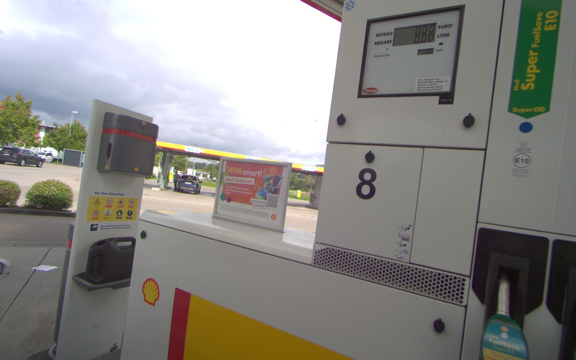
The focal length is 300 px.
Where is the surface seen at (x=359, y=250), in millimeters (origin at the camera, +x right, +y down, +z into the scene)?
(2194, 1865, 9278)

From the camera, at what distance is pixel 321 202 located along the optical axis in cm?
2818

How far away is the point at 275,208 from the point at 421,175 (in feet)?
40.8

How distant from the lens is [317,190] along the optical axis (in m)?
29.6

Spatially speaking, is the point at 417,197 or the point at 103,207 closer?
the point at 103,207

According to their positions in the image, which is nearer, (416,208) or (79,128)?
(416,208)

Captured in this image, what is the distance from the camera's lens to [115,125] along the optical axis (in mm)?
1670

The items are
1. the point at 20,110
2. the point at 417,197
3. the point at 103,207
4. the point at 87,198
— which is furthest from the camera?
the point at 20,110

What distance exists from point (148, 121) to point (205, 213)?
1244 cm

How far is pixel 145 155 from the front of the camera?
200 cm

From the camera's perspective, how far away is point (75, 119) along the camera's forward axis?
48.6 m

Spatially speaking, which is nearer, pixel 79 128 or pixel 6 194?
pixel 6 194

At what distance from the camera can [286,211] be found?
2233cm

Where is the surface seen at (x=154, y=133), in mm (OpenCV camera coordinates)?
(-925, -360, 2027)

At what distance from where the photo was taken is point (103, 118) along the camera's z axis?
6.18 feet

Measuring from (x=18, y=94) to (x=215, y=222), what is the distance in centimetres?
3649

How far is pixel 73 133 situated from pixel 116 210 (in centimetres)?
4381

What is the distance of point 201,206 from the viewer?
1684cm

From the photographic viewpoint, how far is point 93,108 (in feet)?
6.35

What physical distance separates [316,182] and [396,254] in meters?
20.6

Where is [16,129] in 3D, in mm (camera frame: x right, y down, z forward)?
(-32144, -6642, 34828)

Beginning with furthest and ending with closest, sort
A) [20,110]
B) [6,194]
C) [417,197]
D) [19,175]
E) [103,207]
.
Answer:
[20,110]
[417,197]
[19,175]
[103,207]
[6,194]

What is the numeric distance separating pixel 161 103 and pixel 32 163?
37543mm
